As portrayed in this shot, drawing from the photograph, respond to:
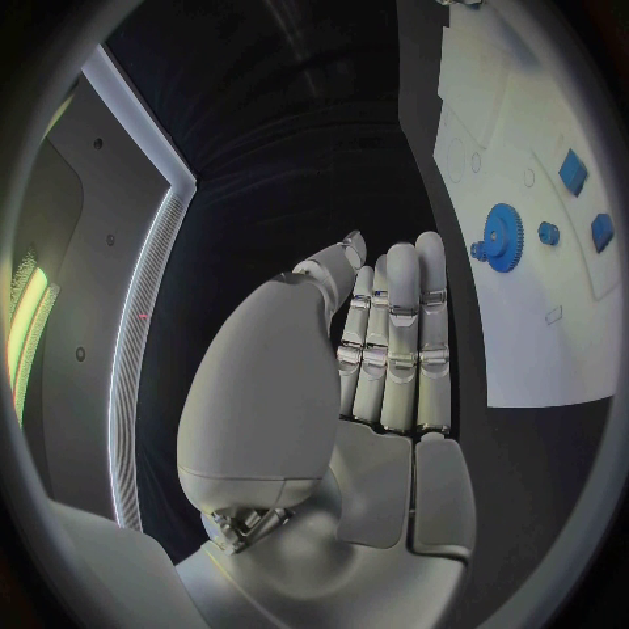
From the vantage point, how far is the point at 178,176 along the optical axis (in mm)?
1284

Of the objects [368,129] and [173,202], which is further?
[173,202]

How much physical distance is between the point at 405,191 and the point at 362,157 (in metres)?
0.328

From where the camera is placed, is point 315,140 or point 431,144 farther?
point 315,140

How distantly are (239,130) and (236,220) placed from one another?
857 millimetres

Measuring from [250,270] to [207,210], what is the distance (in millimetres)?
806

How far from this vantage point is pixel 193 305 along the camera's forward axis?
35.83 inches

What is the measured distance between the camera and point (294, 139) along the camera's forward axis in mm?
1099

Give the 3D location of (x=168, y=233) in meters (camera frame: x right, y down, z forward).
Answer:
(-1.283, -0.561, 1.161)

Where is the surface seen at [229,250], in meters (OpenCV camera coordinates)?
(-0.506, -0.298, 0.941)

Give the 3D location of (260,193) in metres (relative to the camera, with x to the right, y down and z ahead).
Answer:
(-0.369, -0.631, 1.020)

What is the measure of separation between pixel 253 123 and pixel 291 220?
101.7 cm

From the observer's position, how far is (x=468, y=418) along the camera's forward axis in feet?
0.702

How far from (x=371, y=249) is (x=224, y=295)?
0.735 m

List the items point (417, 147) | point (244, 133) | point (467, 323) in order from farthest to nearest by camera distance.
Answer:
point (244, 133) → point (417, 147) → point (467, 323)

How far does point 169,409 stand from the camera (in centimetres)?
76.4

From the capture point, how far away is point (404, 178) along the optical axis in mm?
750

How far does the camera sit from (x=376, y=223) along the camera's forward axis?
28.62 inches

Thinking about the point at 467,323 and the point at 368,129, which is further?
the point at 368,129

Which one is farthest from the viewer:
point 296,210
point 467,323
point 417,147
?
point 296,210

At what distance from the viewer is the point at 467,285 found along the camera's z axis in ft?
0.759

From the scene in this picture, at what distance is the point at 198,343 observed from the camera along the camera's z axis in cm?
82.2

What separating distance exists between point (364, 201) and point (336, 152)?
1.361 feet
